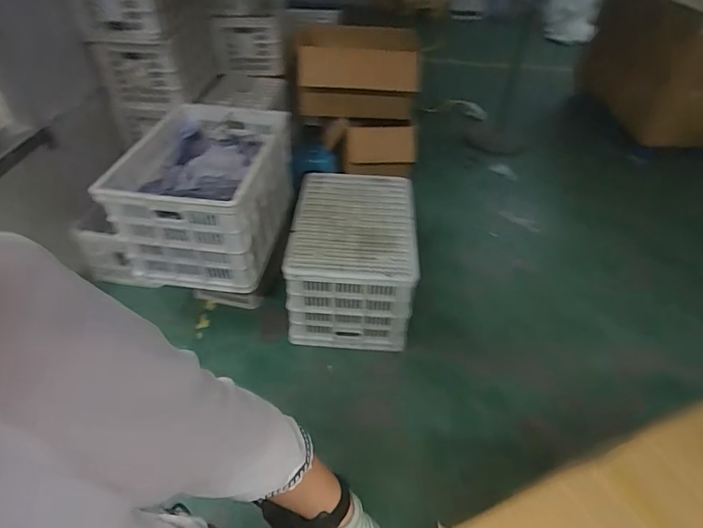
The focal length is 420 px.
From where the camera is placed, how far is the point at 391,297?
1515 mm

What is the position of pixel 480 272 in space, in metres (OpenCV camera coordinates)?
(0.665, 0.044, 2.181)

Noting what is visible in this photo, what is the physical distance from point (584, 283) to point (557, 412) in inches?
38.80

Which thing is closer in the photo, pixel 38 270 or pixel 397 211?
pixel 38 270

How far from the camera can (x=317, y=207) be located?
172.6cm

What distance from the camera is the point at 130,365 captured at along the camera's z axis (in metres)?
0.19

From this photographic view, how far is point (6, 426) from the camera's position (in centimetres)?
13.5

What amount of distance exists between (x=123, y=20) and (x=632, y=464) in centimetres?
238.0

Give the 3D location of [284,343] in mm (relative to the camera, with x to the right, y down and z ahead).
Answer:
(-274, 327, 1737)

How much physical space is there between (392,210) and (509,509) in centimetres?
127.0

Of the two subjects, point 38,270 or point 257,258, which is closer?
point 38,270

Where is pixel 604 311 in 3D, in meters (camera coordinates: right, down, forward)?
(1.236, 0.231, 2.068)

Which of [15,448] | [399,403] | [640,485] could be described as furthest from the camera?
[399,403]

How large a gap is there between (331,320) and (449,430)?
0.57 m

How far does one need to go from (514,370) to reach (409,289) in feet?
2.61

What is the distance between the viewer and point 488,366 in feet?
6.37

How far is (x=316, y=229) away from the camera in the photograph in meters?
1.65

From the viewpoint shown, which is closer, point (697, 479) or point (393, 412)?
point (697, 479)

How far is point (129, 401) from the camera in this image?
18.8 cm

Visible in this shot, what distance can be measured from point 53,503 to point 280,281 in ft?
5.68

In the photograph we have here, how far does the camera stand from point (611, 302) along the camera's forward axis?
2100 millimetres

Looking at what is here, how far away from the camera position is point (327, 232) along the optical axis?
5.357ft

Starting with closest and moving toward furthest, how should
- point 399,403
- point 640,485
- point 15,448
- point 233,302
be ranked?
1. point 15,448
2. point 640,485
3. point 399,403
4. point 233,302
